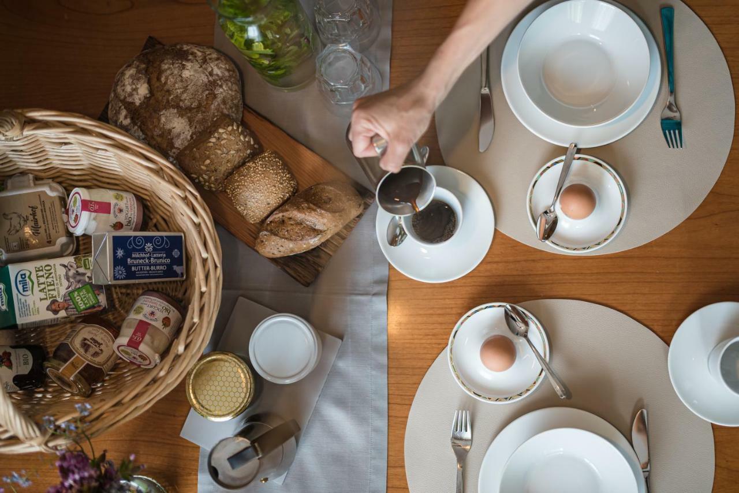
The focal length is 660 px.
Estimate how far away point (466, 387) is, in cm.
86.1
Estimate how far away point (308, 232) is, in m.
0.91
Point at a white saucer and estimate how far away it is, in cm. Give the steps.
Pixel: (453, 248)
Edge pixels: (404, 273), (487, 195)
Size in pixels = √((487 − 404)² + (273 − 195)²) = 114 px
True size ≈ 15.5 cm
Distance = focal length × true size / size in pixels = 660 × 15.5 / 114 = 89.7 cm
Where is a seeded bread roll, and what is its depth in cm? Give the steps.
Pixel: (308, 219)
Edge pixels: (256, 250), (356, 191)
Size in pixels = √((356 − 256)² + (250 − 191)²) = 116 px
True size ≈ 15.9 cm
Distance = focal length × true size / size in pixels = 660 × 15.9 / 116 = 90.5 cm
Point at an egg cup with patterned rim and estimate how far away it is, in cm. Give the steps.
Pixel: (481, 373)
Edge pixels: (455, 325), (535, 388)
Size in pixels = √((535 − 455)² + (388 − 325)²) = 102 px
True size ≈ 13.3 cm
Distance = focal length × true size / size in pixels = 660 × 13.3 / 102 = 86.1 cm
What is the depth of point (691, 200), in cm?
86.6
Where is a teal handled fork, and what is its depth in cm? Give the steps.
Pixel: (670, 108)
Edge pixels: (667, 7), (673, 147)
Size in pixels = √((673 − 667)² + (147 − 7)²) = 140 px
True size ≈ 18.4 cm
Distance = focal length × true size / size in pixels = 660 × 18.4 / 140 = 86.7 cm
